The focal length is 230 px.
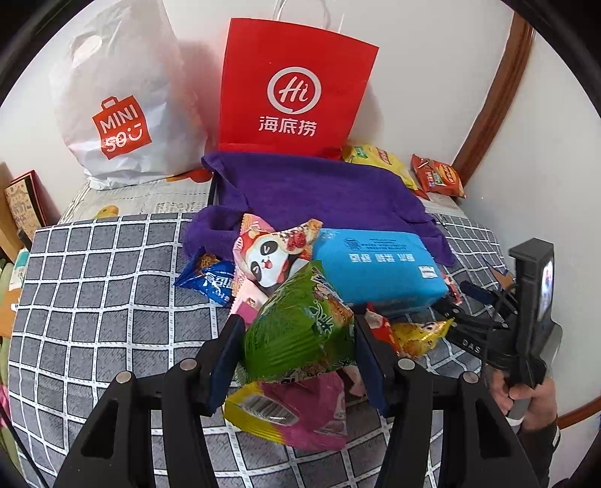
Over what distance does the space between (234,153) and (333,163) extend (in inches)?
6.99

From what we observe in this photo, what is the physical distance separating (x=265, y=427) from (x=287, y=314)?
8.9 cm

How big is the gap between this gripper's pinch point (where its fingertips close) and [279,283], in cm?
4.7

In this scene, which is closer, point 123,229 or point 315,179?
point 123,229

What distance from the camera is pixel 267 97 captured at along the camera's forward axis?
0.288m

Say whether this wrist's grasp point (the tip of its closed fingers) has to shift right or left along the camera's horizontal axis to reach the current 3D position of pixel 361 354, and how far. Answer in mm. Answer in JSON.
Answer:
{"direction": "right", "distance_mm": 27}

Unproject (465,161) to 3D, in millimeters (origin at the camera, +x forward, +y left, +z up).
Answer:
(530, -526, 315)

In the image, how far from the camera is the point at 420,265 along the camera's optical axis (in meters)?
0.218

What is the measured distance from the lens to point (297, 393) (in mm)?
126

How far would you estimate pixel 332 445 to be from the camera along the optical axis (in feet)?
0.441

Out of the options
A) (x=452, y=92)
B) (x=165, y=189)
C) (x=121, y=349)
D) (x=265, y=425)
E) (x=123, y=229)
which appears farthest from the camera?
(x=452, y=92)

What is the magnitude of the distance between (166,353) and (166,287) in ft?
0.223

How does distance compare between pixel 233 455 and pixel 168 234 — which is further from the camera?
pixel 168 234

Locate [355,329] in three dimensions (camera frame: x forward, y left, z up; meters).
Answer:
(0.098, -0.026, -0.030)

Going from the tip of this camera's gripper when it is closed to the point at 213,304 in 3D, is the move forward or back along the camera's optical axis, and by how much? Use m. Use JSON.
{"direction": "forward", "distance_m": 0.079}

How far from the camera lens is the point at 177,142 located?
289mm

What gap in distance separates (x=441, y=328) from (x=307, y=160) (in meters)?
0.336

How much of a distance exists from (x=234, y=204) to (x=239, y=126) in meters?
0.148

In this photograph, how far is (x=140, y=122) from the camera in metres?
0.229

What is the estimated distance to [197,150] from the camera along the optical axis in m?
0.331

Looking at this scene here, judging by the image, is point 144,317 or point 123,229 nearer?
point 144,317

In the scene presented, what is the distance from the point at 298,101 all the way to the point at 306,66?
0.064m

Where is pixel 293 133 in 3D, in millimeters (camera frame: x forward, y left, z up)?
(348, 6, 216)

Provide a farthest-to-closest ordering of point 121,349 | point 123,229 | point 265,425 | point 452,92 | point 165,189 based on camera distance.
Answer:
point 452,92
point 165,189
point 123,229
point 121,349
point 265,425

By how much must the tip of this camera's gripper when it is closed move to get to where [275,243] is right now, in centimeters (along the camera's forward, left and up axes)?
(4.1, 1.6, 4.8)

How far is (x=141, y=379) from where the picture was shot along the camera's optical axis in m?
0.062

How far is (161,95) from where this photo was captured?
20.9cm
